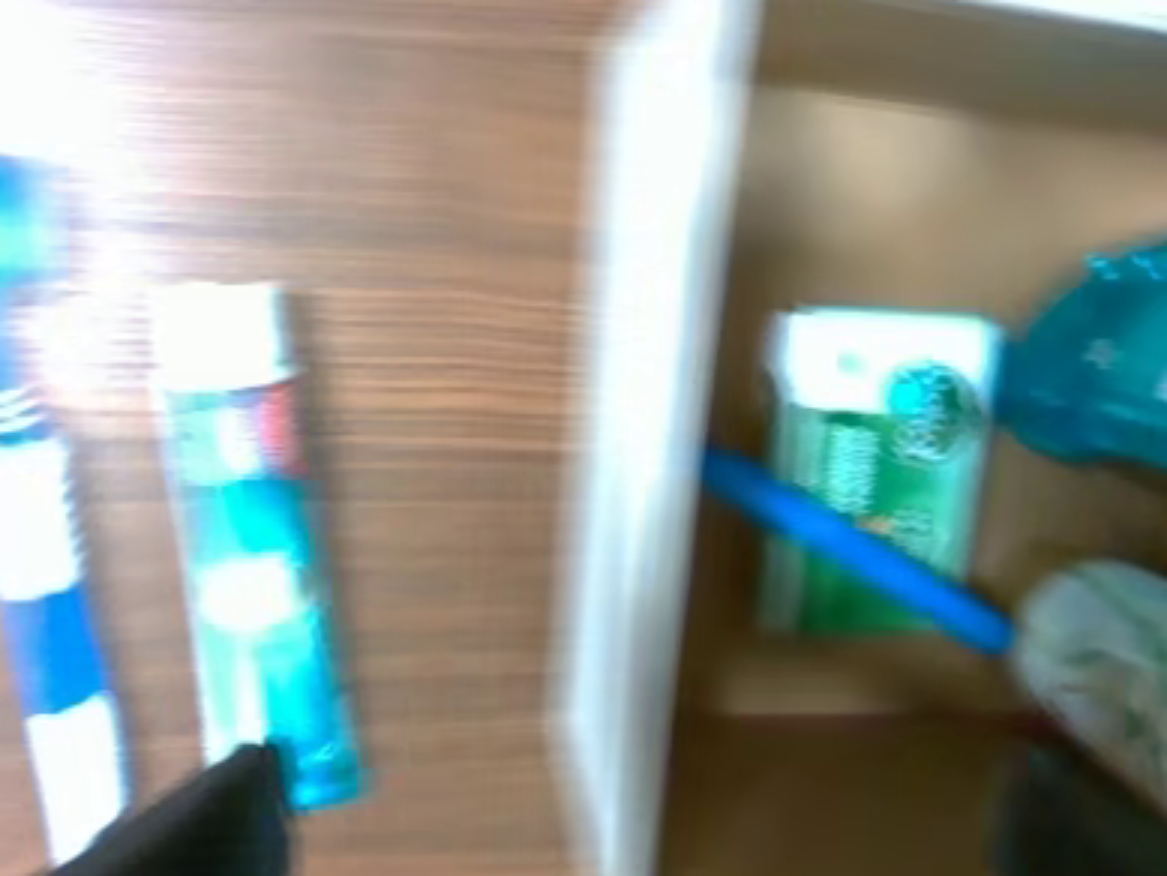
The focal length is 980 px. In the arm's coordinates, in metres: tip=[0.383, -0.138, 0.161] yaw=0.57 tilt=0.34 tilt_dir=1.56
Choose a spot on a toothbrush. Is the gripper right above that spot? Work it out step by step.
Toothbrush: at (1, 445)
Spot straight below the gripper: (522, 457)
Gap right in the picture ~ -0.130 m
Gap up in the picture ~ 0.007 m
Picture right, in the arm's axes = (cos(yaw), sin(yaw)) = (cos(0.57), sin(0.57)) = (0.842, 0.540)
Picture up, in the arm's axes = (-sin(yaw), cos(yaw)) = (-0.540, 0.842)
Move = gap right * picture right + gap up * picture up = -0.130 * (0.842, 0.540) + 0.007 * (-0.540, 0.842) = (-0.113, -0.064) m
Goal = tip + move = (0.383, -0.138) + (-0.113, -0.064) = (0.270, -0.202) m
Distance to move = sqrt((-0.113)**2 + (-0.064)**2) = 0.130 m
Lined up (within 0.02 m)? 0.130 >= 0.02, so no
